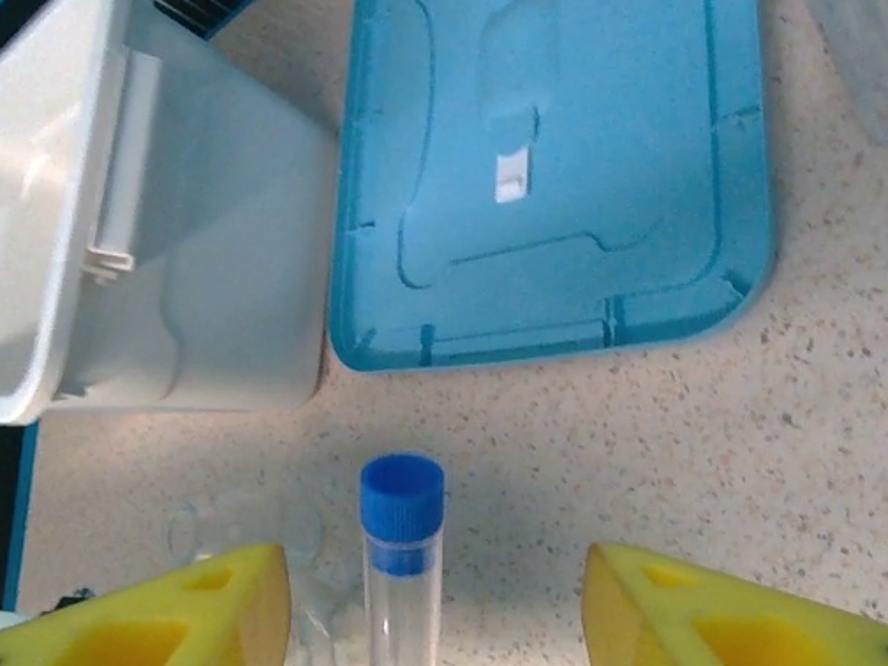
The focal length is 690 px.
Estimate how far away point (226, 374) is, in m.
0.369
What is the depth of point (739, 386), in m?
0.263
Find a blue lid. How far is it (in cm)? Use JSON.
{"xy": [557, 173], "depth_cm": 33.5}
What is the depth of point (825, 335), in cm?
24.7
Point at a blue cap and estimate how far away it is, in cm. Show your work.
Position in the image: (400, 483)
Opposite edges: (402, 455), (402, 543)
Apparent span = 543 - 455 = 88 px
Actual span ≈ 1.7 cm
Distance from the camera = focal length · actual span / apparent span = 690 · 1.7 / 88 = 13.3 cm
